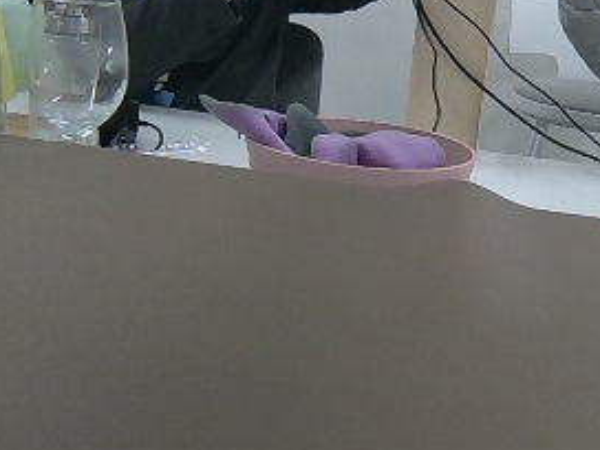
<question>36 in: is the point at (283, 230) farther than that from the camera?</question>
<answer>No.</answer>
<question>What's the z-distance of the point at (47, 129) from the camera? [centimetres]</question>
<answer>83.1 cm.</answer>
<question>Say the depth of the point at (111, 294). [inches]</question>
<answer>18.8 in.</answer>
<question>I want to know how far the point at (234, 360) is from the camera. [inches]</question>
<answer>16.5 in.</answer>
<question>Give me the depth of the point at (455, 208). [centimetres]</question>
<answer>64.9 cm.</answer>
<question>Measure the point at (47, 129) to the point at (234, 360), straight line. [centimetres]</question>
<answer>46.3 cm.</answer>
